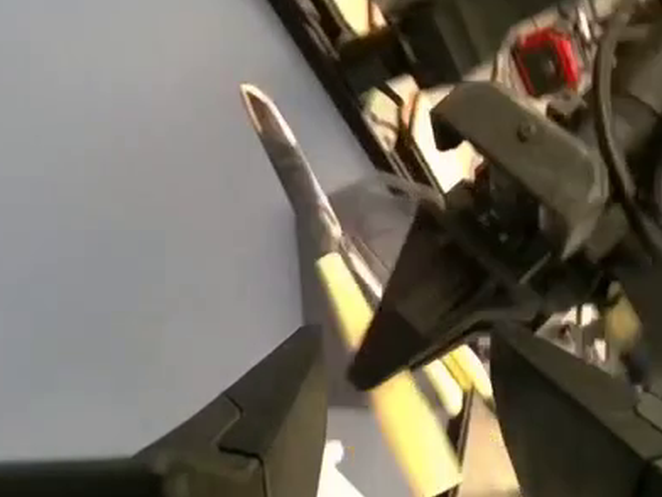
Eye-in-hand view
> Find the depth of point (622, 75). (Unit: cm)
That's 22.1 centimetres.
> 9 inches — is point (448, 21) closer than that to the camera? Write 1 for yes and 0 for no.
0
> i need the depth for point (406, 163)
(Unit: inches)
Close to 24.8 inches.
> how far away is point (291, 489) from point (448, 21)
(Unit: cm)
Around 45.9 centimetres.
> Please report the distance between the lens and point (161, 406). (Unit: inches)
13.7 inches.
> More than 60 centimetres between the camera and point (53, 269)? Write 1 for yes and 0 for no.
0
